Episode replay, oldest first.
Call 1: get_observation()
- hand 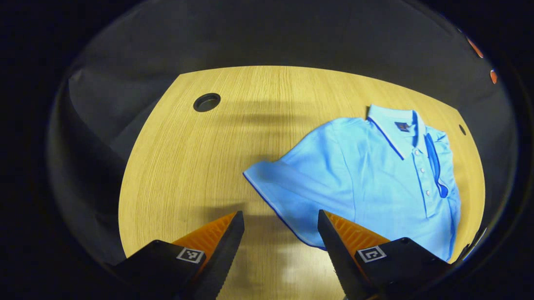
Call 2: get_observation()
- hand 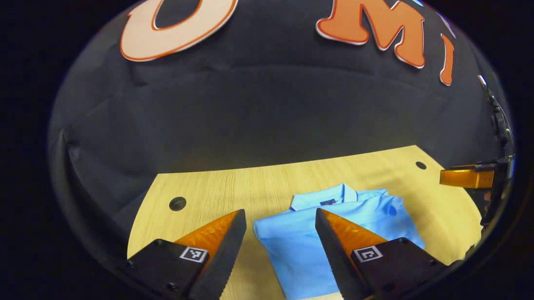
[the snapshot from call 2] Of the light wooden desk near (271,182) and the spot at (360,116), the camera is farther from the light wooden desk near (271,182).
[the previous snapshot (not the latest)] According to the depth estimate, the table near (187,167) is 20.5 centimeters from the camera.
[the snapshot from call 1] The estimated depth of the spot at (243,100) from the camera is 26.3 centimeters.
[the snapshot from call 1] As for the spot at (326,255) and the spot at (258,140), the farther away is the spot at (258,140).
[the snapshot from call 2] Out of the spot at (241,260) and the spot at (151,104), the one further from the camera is the spot at (151,104).
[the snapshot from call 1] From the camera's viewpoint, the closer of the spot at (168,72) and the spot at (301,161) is the spot at (301,161).
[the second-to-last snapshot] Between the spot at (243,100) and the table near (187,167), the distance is 15.7 centimeters.
